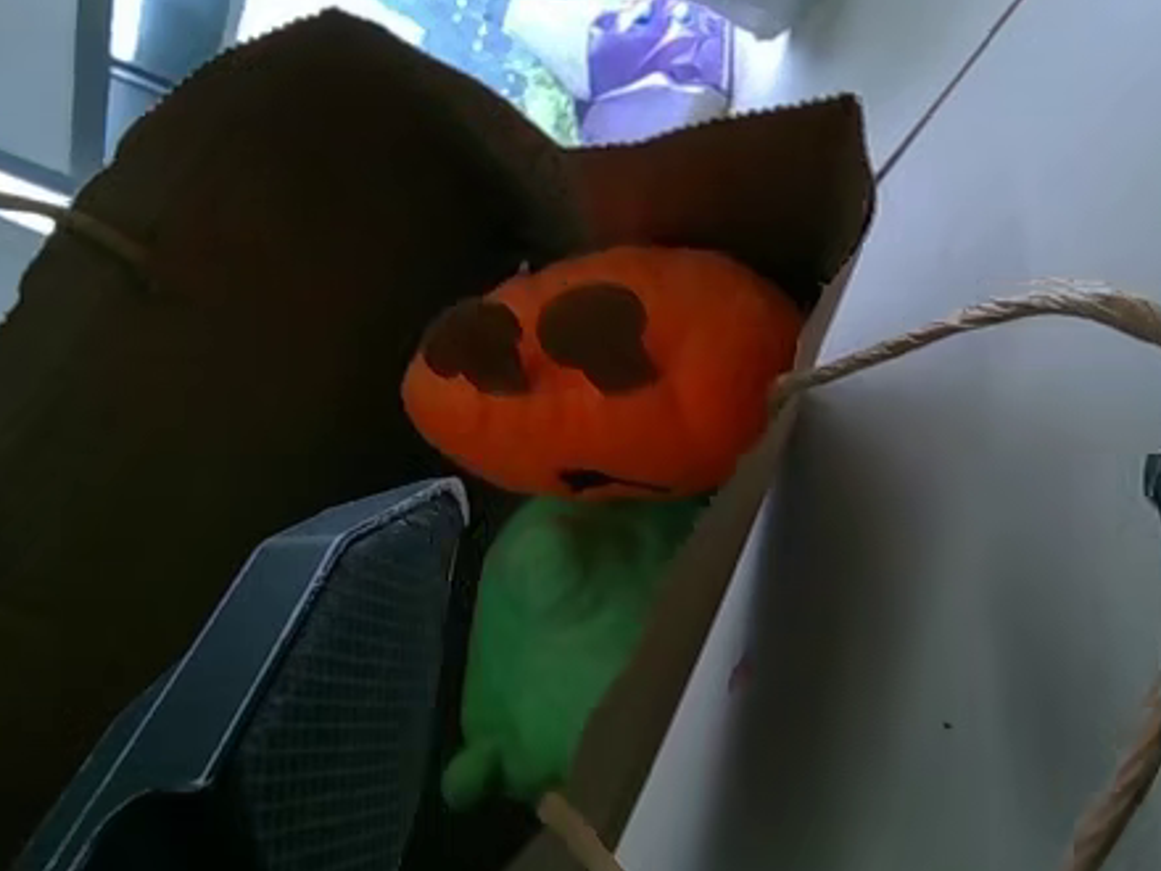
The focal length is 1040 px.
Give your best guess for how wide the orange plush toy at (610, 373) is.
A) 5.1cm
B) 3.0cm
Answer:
A
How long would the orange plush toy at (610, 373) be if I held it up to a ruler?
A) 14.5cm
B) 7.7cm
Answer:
B
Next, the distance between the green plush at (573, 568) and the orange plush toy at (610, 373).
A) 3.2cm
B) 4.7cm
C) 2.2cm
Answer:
B
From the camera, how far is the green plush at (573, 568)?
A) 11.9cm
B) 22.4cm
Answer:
B
